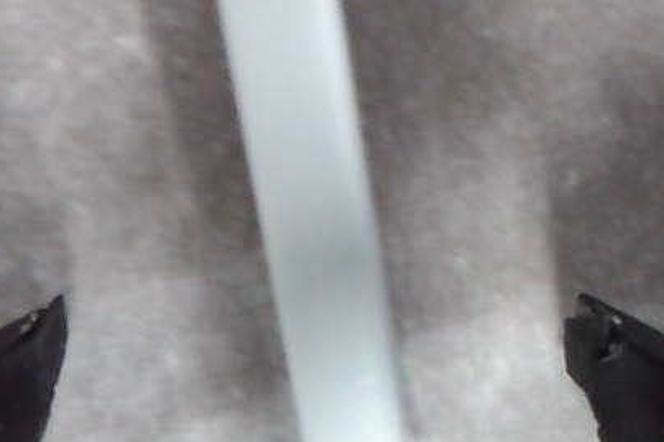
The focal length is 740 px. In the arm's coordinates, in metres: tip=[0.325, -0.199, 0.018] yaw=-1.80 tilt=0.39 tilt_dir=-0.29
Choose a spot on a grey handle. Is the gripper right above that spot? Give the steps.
Grey handle: pixel (299, 189)
Spot straight below the gripper: (321, 322)
Error right in the image ≈ -0.004 m
Error up in the image ≈ 0.024 m
Image right, in the arm's axes = (cos(yaw), sin(yaw)) = (cos(-1.80), sin(-1.80)) = (-0.227, -0.974)
Image up, in the arm's axes = (-sin(yaw), cos(yaw)) = (0.974, -0.227)
Move = error right × image right + error up × image up = -0.004 × (-0.227, -0.974) + 0.024 × (0.974, -0.227) = (0.024, -0.002) m
Goal = tip + move = (0.325, -0.199) + (0.024, -0.002) = (0.349, -0.201) m
Distance to move = √(0.024² + (-0.002)²) = 0.024 m
Lined up (within 0.02 m)? 0.024 ≥ 0.02, so no
